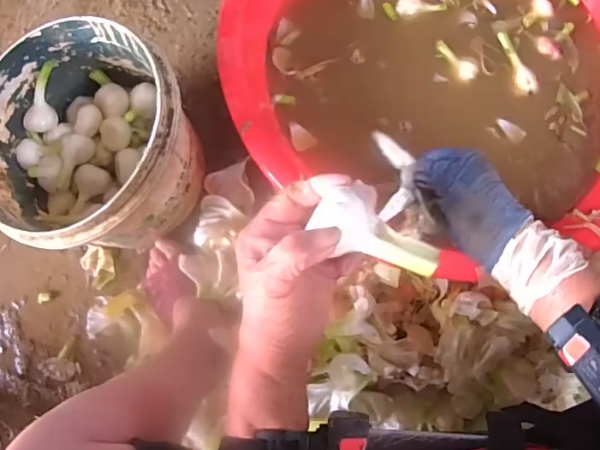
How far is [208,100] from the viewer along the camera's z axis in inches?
29.27

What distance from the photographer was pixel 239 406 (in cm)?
32.5

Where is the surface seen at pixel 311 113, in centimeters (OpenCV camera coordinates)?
(1.4, -14.0, 65.1)

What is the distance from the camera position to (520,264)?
0.364m

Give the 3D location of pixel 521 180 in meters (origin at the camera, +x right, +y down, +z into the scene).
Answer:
(0.283, -0.062, 0.629)

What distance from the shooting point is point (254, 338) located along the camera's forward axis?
325 millimetres

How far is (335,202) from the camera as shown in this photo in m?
0.317

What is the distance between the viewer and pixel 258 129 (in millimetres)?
576

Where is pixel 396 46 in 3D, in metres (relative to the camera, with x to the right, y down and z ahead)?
(0.127, -0.237, 0.658)

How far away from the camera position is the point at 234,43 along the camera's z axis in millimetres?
575

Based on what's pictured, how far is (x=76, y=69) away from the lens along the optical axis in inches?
24.42

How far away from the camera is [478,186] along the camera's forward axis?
0.373m
